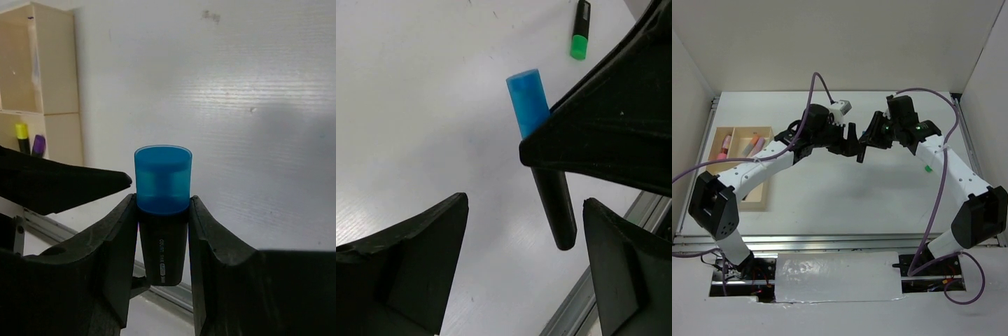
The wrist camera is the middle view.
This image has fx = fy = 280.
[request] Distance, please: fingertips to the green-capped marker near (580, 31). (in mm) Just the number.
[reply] 382
